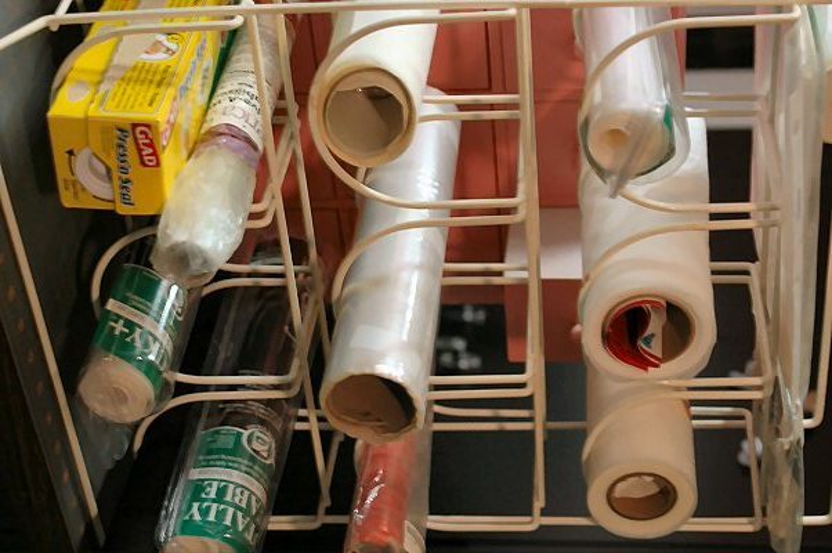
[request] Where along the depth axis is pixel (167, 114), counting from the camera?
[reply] 1011mm
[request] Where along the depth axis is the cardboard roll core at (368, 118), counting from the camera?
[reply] 1009mm
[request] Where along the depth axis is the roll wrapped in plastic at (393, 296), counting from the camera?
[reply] 1048mm
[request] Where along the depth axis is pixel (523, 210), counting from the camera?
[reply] 1053mm
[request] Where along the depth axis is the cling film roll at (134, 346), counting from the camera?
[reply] 1081mm
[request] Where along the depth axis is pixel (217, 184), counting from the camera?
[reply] 1035mm
